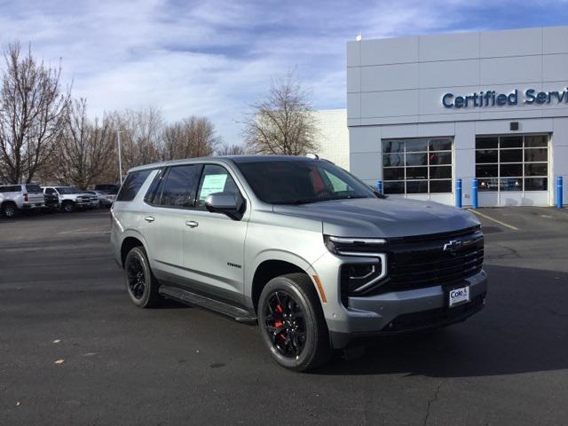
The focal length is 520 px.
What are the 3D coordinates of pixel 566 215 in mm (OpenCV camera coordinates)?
(10103, 79, 18469)

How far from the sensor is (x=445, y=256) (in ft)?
13.6

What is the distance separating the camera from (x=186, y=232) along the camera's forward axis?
549cm

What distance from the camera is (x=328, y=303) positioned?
3943 millimetres

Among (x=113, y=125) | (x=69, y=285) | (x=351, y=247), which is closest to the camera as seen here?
(x=351, y=247)

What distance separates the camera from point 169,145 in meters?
59.0

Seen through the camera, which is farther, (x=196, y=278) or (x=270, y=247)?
(x=196, y=278)

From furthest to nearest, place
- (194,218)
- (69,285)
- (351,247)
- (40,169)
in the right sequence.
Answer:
(40,169)
(69,285)
(194,218)
(351,247)

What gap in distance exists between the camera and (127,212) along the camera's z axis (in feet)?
22.2

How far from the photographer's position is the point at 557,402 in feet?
12.2

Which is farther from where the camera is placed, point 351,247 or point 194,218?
point 194,218

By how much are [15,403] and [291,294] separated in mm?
2257

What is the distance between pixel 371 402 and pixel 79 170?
154ft

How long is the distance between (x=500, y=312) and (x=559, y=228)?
10118 mm

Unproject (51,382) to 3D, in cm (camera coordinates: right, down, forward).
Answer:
(-195, 142, 432)

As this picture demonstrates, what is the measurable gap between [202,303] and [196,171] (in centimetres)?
145

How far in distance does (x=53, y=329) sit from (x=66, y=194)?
95.3 feet

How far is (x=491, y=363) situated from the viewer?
4500 mm

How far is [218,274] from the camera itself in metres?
5.04

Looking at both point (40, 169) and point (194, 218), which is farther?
point (40, 169)

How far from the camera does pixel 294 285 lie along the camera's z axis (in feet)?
13.7

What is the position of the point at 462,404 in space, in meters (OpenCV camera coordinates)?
(1.29, 1.38, 3.74)

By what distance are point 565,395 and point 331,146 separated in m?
57.9
